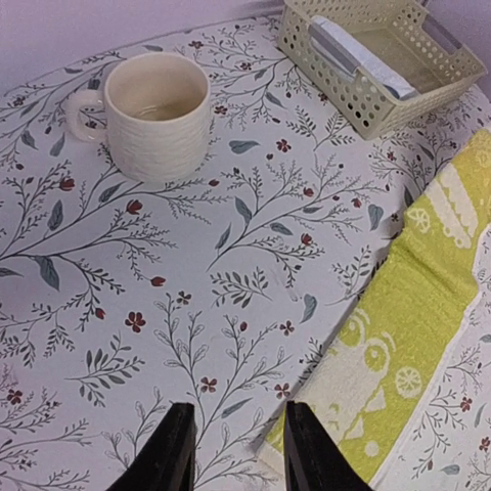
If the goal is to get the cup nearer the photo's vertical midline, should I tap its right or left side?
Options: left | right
left

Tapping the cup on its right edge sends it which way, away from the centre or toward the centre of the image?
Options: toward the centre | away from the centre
away from the centre

